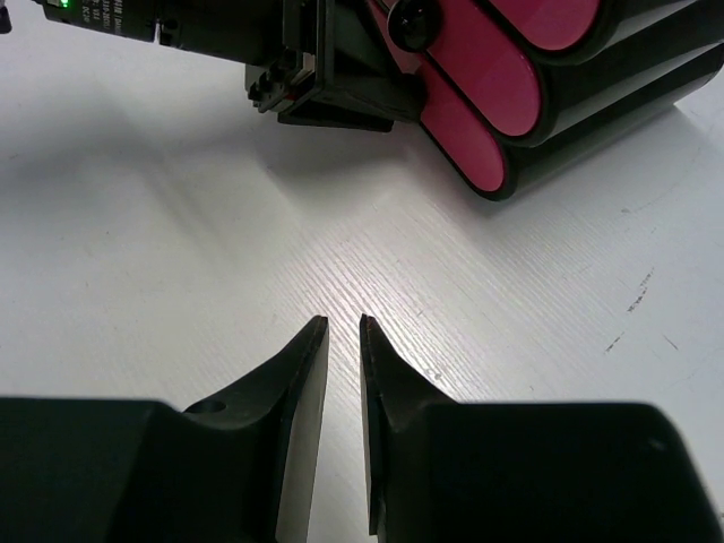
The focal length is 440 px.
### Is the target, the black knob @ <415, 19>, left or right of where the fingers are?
right

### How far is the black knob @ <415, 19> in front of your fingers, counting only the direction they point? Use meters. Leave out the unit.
0.181

